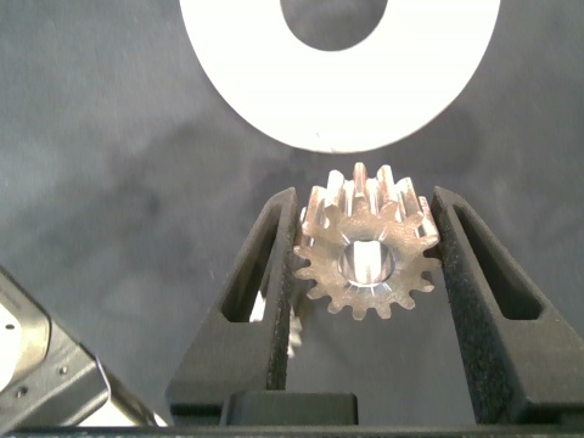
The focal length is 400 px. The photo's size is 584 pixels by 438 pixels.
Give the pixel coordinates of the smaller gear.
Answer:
[366, 258]

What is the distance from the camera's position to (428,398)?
0.26 metres

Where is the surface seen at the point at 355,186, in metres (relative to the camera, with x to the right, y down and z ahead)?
(0.018, -0.009, 0.108)

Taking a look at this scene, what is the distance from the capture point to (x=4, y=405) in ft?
1.21

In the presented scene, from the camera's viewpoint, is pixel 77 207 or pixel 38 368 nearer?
pixel 77 207

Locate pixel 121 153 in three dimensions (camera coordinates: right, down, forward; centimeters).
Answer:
(-9.2, -3.5, 22.3)

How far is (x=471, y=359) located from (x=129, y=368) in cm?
26.2

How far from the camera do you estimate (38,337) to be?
14.13 inches

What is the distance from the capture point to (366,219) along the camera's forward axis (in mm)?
100

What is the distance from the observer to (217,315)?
0.08 meters

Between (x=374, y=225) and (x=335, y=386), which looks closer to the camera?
(x=374, y=225)

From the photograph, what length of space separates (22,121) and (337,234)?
0.21 meters

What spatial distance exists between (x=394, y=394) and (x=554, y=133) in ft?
0.61

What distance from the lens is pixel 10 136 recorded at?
0.753 ft

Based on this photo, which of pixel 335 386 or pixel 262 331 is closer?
pixel 262 331

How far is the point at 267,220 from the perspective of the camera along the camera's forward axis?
0.342 ft

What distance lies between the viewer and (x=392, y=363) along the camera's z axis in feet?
0.82

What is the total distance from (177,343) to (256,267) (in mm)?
201
